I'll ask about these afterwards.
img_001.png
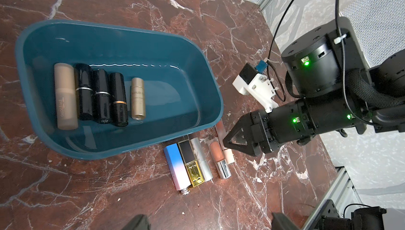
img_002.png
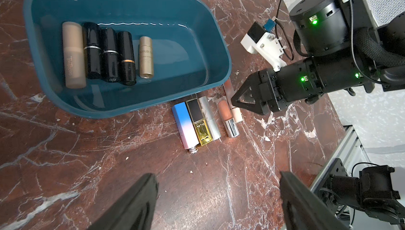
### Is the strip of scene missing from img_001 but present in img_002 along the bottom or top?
bottom

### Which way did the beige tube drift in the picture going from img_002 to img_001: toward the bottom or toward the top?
toward the bottom

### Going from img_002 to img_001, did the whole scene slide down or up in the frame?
down

